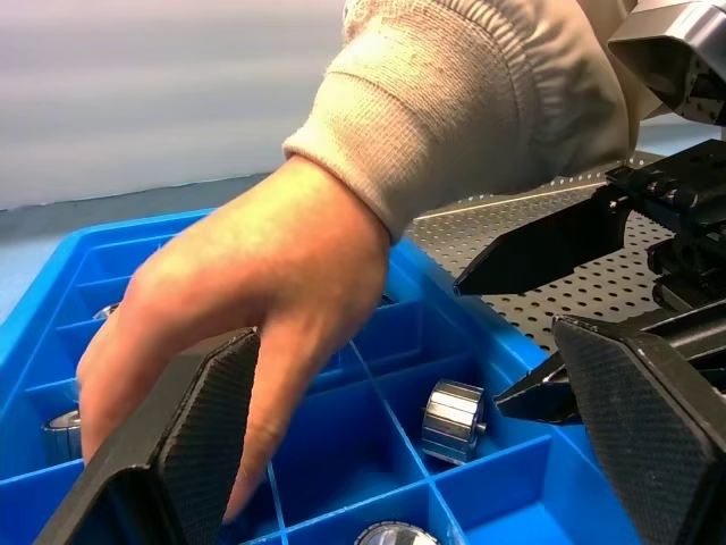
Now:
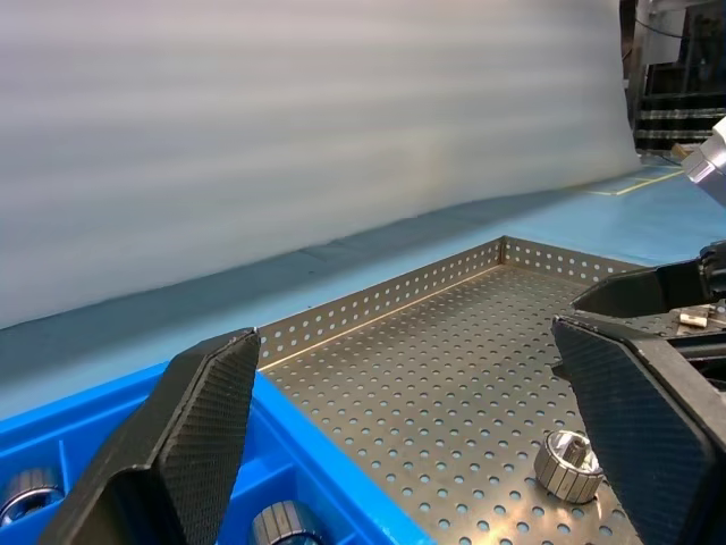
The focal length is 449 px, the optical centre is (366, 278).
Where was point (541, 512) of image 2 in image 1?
hidden
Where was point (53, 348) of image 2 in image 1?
[208, 194]
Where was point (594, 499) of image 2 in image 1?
hidden
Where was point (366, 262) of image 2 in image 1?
hidden
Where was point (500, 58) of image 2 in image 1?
out of view
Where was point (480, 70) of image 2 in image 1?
out of view
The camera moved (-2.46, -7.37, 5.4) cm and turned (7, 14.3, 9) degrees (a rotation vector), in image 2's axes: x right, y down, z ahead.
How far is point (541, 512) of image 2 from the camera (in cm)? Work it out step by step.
In image 1: hidden, so can't triangulate
Depth ≈ 25.0 cm
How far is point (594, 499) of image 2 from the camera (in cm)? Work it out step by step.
In image 1: hidden, so can't triangulate
Depth ≈ 25.7 cm
